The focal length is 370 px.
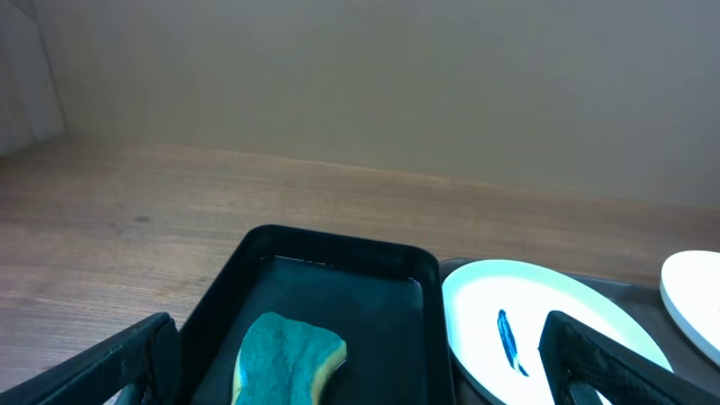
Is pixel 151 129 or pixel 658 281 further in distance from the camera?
pixel 151 129

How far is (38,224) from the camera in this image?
0.394 metres

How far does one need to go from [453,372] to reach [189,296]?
23.6cm

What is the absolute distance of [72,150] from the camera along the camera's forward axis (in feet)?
1.846

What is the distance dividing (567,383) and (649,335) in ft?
1.159

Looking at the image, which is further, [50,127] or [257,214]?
[50,127]

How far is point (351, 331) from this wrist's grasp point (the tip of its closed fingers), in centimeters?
22.6

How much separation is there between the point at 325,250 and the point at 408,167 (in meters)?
0.295

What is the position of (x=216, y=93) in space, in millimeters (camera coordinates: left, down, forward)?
(226, -172, 570)

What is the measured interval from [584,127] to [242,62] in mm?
536

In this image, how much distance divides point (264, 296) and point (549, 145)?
498 mm

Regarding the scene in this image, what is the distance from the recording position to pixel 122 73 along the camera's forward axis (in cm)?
56.3

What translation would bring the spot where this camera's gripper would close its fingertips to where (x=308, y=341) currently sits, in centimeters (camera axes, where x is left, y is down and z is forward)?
(3.6, 6.4, 16.4)

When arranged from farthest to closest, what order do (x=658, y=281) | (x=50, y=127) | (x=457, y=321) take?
1. (x=50, y=127)
2. (x=658, y=281)
3. (x=457, y=321)

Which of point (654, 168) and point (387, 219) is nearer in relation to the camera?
point (387, 219)

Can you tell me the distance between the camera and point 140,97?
57.9 cm

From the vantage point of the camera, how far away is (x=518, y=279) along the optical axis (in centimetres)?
37.7

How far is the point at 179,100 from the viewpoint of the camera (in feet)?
1.899

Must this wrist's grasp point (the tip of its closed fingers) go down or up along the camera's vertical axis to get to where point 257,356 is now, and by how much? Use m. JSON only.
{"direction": "down", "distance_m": 0.069}

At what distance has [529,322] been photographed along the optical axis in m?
0.336

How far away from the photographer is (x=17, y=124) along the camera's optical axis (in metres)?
0.539

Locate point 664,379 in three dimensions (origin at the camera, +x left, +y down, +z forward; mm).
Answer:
(-51, 30, 61)

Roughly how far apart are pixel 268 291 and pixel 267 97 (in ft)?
1.129

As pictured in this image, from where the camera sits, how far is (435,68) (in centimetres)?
53.4

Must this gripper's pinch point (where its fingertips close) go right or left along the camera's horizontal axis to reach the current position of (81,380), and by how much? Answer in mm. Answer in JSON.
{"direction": "left", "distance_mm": 49}

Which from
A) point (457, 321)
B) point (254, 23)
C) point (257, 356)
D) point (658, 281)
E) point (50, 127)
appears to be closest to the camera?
point (257, 356)

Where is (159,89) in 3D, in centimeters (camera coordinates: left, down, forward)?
(31.8, -18.0, 57.1)
